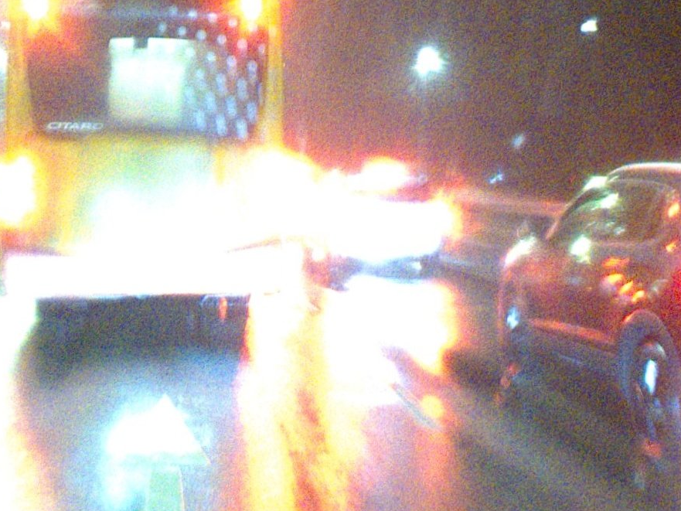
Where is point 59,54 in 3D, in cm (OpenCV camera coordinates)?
(-239, -163, 1039)

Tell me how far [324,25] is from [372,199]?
41.1 m

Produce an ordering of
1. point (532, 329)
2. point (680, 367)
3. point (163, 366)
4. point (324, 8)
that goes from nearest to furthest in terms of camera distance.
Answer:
point (680, 367), point (532, 329), point (163, 366), point (324, 8)

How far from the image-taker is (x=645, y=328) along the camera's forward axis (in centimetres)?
706

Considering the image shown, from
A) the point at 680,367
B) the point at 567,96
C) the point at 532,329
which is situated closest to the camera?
the point at 680,367

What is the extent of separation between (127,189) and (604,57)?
1635 inches

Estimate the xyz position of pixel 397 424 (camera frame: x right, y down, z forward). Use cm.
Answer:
(34, 98, 774)

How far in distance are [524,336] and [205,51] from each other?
360 cm

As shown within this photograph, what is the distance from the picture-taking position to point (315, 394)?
862 cm

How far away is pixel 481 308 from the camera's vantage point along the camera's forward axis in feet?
46.5

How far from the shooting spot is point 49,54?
1037cm

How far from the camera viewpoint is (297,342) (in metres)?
11.2

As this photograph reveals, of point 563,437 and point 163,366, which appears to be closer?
point 563,437

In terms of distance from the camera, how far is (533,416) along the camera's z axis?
8137 millimetres

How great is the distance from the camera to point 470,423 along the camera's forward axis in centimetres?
778

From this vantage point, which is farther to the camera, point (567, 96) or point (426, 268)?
point (567, 96)

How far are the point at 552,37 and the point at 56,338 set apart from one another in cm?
4103

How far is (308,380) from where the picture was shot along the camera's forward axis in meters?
9.26

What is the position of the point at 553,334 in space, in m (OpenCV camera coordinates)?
(1.49, 0.53, 9.10)

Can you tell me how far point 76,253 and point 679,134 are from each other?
24551 mm

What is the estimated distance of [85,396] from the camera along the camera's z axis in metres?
10.6

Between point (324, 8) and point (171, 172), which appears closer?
point (171, 172)

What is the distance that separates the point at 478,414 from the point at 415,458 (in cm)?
122
